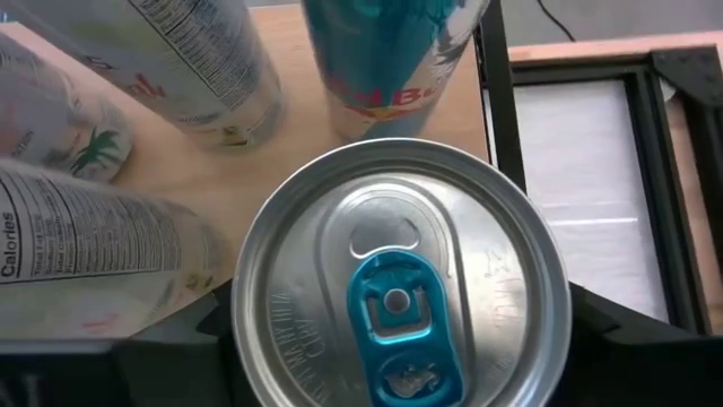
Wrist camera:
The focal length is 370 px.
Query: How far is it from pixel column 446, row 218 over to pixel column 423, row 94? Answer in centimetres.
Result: 6.6 centimetres.
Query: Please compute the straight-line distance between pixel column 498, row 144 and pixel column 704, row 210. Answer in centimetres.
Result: 30.8 centimetres.
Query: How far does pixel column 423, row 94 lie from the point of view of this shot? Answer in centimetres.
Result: 12.3 centimetres.
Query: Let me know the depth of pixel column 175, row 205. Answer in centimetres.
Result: 17.1 centimetres.
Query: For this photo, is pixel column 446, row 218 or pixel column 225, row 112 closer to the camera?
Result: Pixel column 446, row 218.
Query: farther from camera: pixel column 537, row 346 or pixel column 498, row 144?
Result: Pixel column 498, row 144.
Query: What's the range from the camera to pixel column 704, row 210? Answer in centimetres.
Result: 33.4 centimetres.
